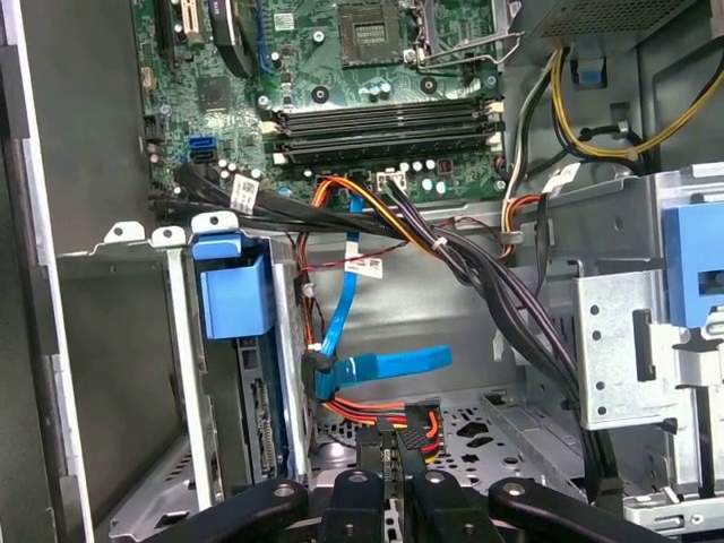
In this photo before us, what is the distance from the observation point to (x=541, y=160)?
1.056 ft

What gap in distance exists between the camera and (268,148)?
28.6 centimetres

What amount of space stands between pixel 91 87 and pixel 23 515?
0.193 m

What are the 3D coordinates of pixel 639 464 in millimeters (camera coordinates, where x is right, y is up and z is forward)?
(124, -83, 197)

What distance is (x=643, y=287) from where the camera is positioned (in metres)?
0.172

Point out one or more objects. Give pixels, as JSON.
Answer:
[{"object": "black power plug", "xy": [416, 427]}]

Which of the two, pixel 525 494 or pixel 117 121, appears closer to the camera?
pixel 525 494

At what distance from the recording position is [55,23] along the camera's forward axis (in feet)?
0.637

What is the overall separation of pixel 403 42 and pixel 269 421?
26.1 centimetres

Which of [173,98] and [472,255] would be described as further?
[173,98]

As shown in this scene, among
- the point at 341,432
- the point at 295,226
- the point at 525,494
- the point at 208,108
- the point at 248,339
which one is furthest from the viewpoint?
the point at 208,108

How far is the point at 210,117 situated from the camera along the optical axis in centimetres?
30.2

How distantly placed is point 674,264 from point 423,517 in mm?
137

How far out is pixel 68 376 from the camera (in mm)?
159

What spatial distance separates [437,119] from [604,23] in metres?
0.113

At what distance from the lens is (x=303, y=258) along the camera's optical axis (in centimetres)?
25.5

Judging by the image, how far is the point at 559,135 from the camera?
0.955 feet

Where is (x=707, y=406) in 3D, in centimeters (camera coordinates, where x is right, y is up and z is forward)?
(13.8, -5.2, 17.6)
